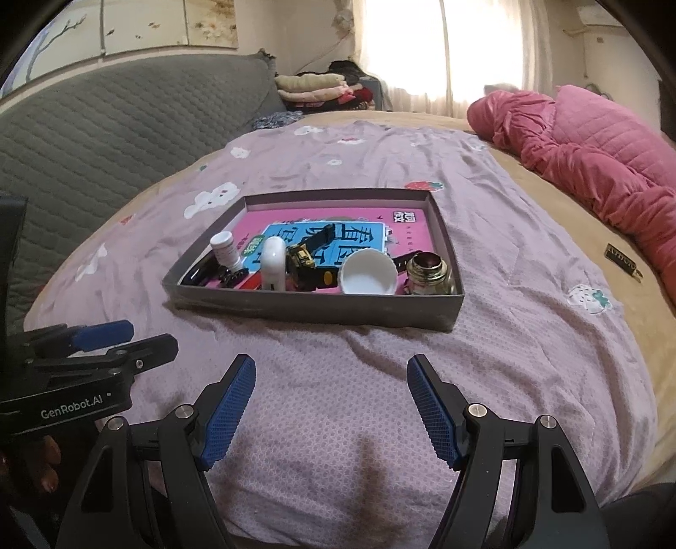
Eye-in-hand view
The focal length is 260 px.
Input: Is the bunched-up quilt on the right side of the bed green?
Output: No, the quilt on the right is pink.
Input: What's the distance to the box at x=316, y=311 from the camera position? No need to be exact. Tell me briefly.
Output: 220 mm from the camera.
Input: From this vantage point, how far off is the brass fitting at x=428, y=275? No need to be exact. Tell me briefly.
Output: Estimated at 208 mm.
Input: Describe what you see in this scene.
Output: A shallow box holding an assortment of small items sits on a bed covered with a pale purple sheet. Black gripper jaws with blue pads reach in from the front, and a bright curtained window is in the background. A thick quilt lies bunched up on one side, and folded fabrics are stacked at the far end.
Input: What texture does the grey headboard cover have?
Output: It has a quilted, stitched texture.
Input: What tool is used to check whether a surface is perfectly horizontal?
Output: A spirit level
